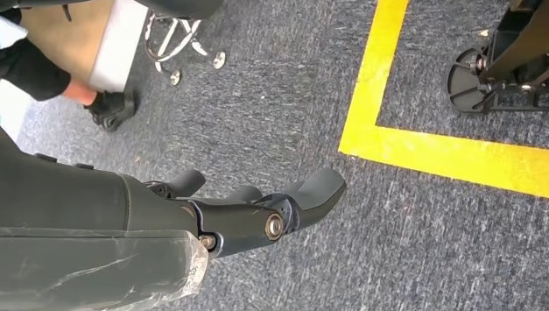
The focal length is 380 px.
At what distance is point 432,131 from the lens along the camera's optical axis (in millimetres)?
690

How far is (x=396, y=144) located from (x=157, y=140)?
2.957 feet

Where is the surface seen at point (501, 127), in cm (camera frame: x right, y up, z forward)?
(35.1, 4.4, 61.9)

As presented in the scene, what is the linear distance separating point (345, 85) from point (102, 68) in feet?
4.076

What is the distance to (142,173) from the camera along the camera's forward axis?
1.380 m

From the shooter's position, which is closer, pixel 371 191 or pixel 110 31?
pixel 371 191

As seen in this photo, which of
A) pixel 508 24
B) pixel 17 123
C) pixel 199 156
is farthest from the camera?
pixel 17 123

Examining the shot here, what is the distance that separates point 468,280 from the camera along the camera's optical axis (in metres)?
0.605

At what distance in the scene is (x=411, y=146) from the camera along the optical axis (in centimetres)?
71.1

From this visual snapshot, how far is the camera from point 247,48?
109.9 centimetres

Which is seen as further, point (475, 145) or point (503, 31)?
point (475, 145)

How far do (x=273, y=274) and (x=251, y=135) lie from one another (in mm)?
360

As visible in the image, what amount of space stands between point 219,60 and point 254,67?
181mm

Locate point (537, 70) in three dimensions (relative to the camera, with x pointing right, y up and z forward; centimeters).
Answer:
(33.2, 10.8, 50.6)

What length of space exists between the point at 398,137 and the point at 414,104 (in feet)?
0.221

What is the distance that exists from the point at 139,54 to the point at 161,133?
0.495 meters

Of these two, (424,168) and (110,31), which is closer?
(424,168)

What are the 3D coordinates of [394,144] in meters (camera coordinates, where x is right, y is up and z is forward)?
(0.223, 0.022, 0.732)

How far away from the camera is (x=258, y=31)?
108.1 cm

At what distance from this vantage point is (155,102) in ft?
4.656

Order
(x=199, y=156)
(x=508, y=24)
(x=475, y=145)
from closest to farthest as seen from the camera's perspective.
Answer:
(x=508, y=24), (x=475, y=145), (x=199, y=156)

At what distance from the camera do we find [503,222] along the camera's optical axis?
1.942 ft

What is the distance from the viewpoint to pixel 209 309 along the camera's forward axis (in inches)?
38.19
